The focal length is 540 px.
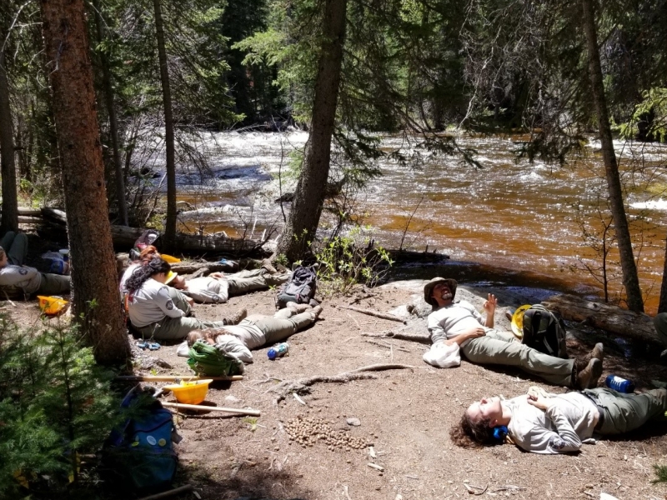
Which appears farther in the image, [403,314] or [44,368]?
[403,314]

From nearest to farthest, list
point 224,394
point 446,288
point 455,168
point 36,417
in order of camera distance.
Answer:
point 36,417
point 224,394
point 446,288
point 455,168

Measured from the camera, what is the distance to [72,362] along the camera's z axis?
355cm

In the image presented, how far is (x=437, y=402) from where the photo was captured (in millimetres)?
5581

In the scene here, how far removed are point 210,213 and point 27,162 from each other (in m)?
5.34

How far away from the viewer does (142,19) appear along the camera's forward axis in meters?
11.1

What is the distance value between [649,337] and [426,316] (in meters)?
2.98

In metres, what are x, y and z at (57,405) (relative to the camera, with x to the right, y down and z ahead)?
(-1.66, 0.94, 3.29)

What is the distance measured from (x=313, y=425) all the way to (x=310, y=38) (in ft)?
22.8

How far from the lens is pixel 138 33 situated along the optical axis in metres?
11.4

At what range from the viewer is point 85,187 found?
532 cm

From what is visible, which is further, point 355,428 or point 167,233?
point 167,233

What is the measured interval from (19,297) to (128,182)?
727 cm

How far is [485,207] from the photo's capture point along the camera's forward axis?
54.3ft

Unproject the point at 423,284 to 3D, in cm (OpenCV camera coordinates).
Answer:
(154, 60, 928)

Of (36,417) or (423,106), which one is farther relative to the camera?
(423,106)

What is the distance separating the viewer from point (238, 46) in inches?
419

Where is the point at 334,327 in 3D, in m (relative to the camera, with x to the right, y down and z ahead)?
(0.02, 1.13, 7.94)

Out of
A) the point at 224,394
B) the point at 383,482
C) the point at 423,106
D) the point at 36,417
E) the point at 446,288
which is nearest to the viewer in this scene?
the point at 36,417

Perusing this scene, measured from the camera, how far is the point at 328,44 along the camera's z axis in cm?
959

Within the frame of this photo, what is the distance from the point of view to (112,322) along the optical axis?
580cm

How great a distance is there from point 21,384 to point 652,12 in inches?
378

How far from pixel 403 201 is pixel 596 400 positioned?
12998mm
